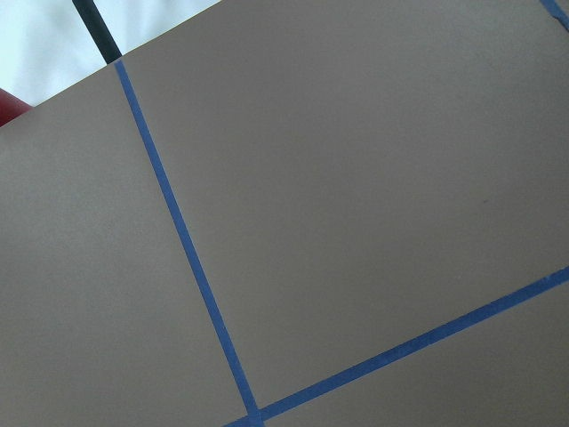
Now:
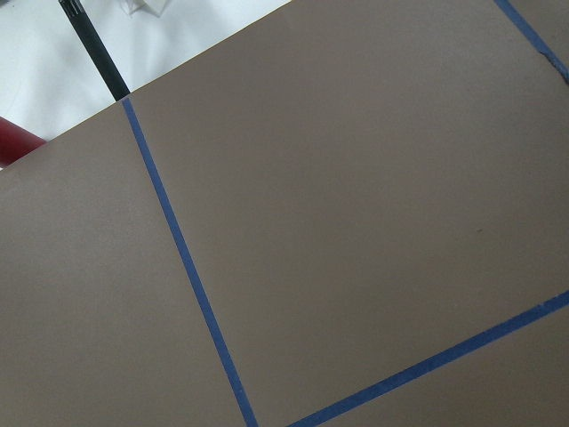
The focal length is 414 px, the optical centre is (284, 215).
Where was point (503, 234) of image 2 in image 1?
[510, 204]
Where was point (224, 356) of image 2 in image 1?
[219, 327]
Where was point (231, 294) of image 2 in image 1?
[227, 264]
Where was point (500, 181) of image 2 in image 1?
[508, 150]
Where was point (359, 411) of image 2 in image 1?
[358, 383]
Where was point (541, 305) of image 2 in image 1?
[548, 277]
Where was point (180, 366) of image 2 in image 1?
[173, 338]
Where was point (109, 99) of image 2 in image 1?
[101, 63]
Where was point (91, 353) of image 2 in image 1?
[81, 324]
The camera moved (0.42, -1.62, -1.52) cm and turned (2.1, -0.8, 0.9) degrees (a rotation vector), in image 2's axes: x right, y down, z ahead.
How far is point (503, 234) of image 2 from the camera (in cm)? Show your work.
In image 1: (510, 204)
Lens distortion: small
Corrected for the turn = (510, 204) rotated by (-2.1, 0.8, -0.9) degrees = (517, 216)
Disparity in y = 216 - 234 = -18 px
Pixels from centre = 216 - 215 = 1 px
Depth = (focal length * move down - pixels from centre * move ahead) / disparity = (414 * (-1.62) - 1 * (-1.52)) / (-18) = (-670.68 - (-1.52)) / (-18) = -669.16 / (-18) = 37.2 cm
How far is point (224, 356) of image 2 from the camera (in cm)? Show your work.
In image 1: (219, 327)
Lens distortion: small
Corrected for the turn = (219, 327) rotated by (-2.1, 0.8, -0.9) degrees = (226, 344)
Disparity in y = 344 - 356 = -12 px
Pixels from centre = 344 - 215 = 129 px
Depth = (focal length * move down - pixels from centre * move ahead) / disparity = (414 * (-1.62) - 129 * (-1.52)) / (-12) = (-670.68 - (-196.08)) / (-12) = -474.6 / (-12) = 39.6 cm
